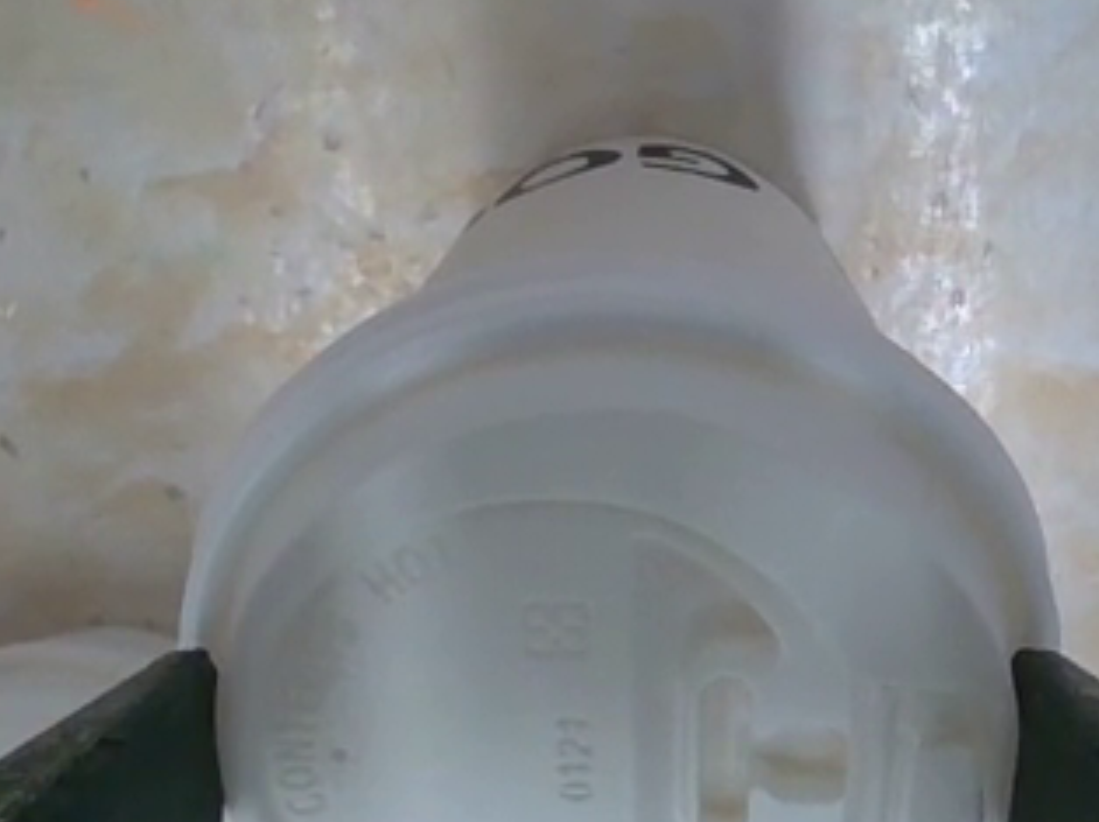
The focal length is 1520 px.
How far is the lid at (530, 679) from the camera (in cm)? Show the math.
Real size ≈ 7.4 cm
Edges: (218, 659), (1014, 711)
Size in the image = √((1014 - 218)² + (711 - 659)²) = 798 px
Depth = focal length · real size / size in the image = 1520 · 7.4 / 798 = 14.1 cm
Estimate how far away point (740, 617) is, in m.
0.135
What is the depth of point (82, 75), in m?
0.233
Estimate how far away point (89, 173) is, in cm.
24.1
